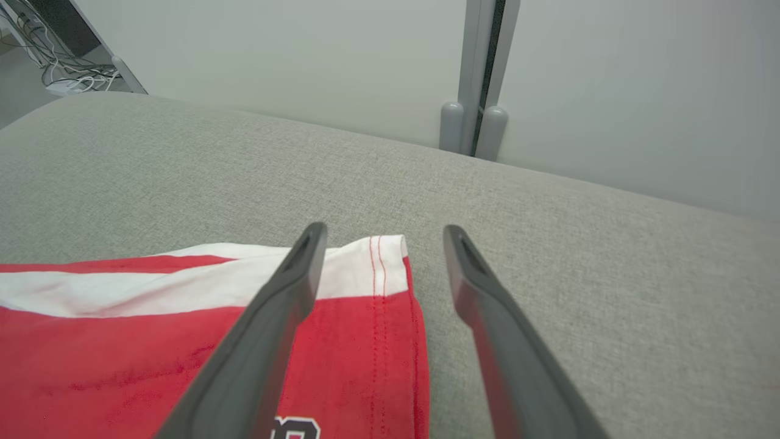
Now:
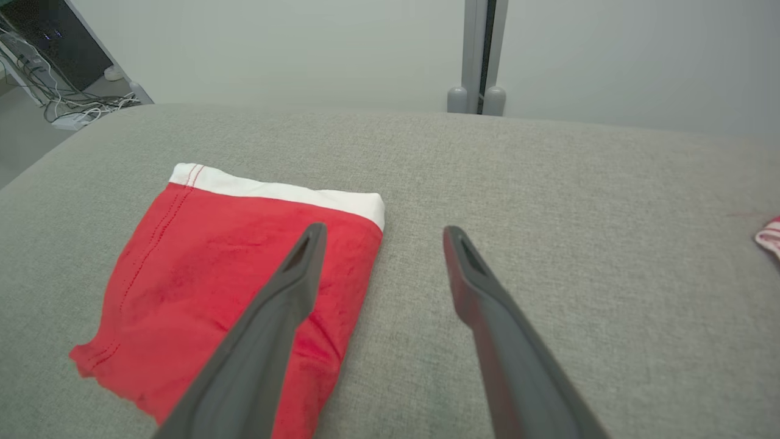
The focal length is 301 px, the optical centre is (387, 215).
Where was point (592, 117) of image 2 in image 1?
[604, 155]
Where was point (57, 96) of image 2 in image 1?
[55, 59]
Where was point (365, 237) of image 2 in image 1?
hidden
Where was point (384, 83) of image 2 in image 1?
[372, 88]
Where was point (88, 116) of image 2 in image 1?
[81, 84]
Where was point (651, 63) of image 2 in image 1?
[683, 102]
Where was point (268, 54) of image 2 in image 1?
[248, 42]
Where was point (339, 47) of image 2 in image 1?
[323, 42]
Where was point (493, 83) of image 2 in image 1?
[495, 102]
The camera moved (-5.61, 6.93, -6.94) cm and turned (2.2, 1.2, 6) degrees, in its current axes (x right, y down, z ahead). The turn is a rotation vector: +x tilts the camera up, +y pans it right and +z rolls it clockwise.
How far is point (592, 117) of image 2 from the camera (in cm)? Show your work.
Same point in image 1: (604, 155)
Lens distortion: small
Without the rotation = (604, 155) rotated by (-2.2, -1.2, -6) degrees = (586, 146)
Disparity in y = 146 - 117 = 29 px
Pixels from centre = 146 - 215 = -69 px
Depth = (focal length * move down - pixels from centre * move ahead) / disparity = (301 * 6.93 - (-69) * (-6.94)) / 29 = (2085.93 - 478.86) / 29 = 1607.07 / 29 = 55.4 cm
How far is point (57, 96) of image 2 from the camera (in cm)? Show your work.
Same point in image 1: (55, 59)
Lens distortion: too large to triangulate
Depth: about 144.3 cm
